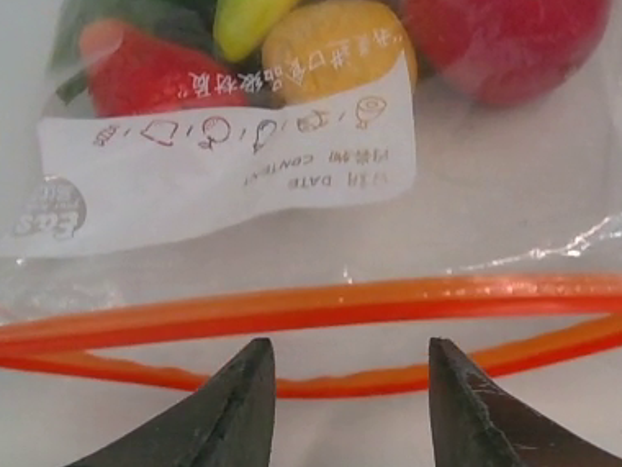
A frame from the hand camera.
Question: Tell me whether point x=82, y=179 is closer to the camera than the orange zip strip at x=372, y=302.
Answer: no

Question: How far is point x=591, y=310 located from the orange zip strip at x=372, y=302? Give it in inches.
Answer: 2.2

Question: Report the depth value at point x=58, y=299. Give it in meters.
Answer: 0.205

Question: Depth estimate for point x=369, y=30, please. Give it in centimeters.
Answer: 22.9

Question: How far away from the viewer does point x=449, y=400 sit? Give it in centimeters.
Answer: 11.0

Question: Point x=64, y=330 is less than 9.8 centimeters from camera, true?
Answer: no

